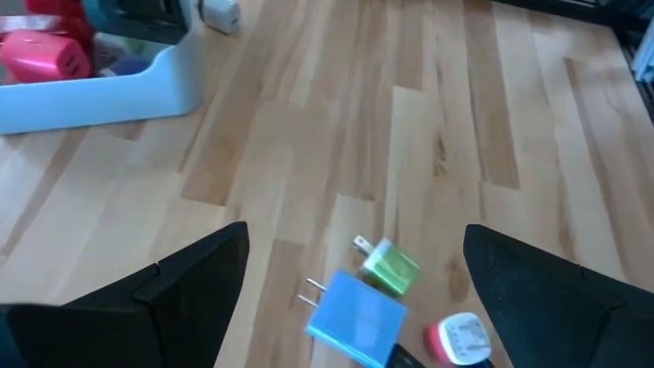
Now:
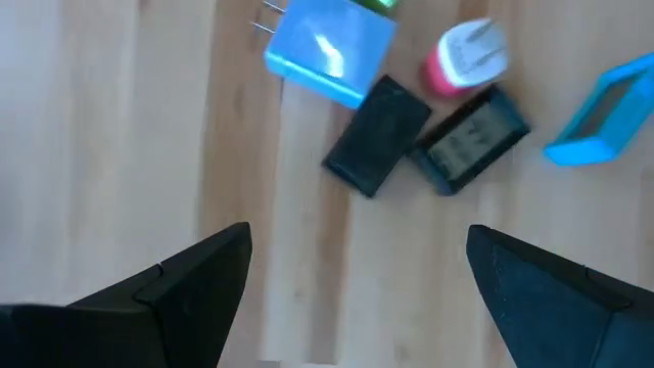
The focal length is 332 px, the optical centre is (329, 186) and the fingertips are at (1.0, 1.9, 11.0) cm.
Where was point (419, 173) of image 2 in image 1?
out of view
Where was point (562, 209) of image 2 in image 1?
out of view
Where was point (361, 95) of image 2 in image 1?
[381, 365]
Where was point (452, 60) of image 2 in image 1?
[450, 342]
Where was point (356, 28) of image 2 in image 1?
[377, 311]
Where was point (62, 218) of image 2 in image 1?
out of view
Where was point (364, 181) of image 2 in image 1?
out of view
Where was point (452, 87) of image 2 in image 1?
[450, 362]
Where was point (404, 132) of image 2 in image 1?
out of view
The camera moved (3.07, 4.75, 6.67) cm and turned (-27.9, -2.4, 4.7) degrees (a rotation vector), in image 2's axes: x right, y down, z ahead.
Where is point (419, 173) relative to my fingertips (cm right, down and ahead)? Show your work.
In image 1: out of view, so can't triangulate
Estimated depth ≈ 19.6 cm
Right of the camera = (x − centre x) × depth / focal length = (419 − 329) × 19.6 / 332 = 5.3 cm
Down from the camera = (y − centre y) × depth / focal length = (173 − 186) × 19.6 / 332 = -0.8 cm
Offset = (right, down, depth) − fingertips = (5.3, -0.8, 19.6) − (1.0, 1.9, 11.0) = (4.3, -2.7, 8.6) cm
Is that point where the fingertips would close? no
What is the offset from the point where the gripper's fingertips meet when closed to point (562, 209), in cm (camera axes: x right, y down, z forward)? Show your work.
In image 1: out of view, so can't triangulate
Estimated depth ≈ 20.1 cm
Right of the camera ≈ 14.3 cm
Down from the camera ≈ 1.4 cm
Offset = (right, down, depth) − fingertips = (14.3, 1.4, 20.1) − (1.0, 1.9, 11.0) = (13.3, -0.5, 9.1) cm
Is that point where the fingertips would close? no
